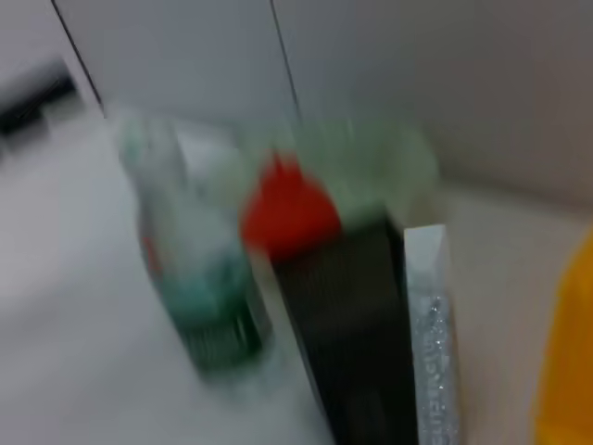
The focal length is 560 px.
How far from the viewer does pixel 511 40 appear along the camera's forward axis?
0.424 m

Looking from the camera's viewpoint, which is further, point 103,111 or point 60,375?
point 103,111

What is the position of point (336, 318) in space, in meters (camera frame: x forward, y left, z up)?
(0.263, -0.016, -0.044)

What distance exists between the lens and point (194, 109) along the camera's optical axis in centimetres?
75.1

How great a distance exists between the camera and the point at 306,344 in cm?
26.5

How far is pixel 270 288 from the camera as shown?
17.38 inches

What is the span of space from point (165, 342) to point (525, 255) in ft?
0.889

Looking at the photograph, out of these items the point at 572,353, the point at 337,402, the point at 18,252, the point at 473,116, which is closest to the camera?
the point at 572,353

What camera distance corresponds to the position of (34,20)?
2.606 feet

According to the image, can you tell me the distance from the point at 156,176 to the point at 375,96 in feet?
0.951

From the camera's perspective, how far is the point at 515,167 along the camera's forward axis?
47.9cm

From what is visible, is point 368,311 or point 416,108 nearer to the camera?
point 368,311

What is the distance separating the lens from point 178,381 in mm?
390

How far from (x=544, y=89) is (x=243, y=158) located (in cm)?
26.6

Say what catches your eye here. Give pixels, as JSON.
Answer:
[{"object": "knife", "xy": [431, 348]}]

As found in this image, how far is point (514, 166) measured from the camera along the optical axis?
0.480 m

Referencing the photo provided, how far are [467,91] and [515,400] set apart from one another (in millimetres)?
260

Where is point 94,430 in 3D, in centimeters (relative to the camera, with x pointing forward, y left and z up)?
(37.5, 13.7, -13.7)
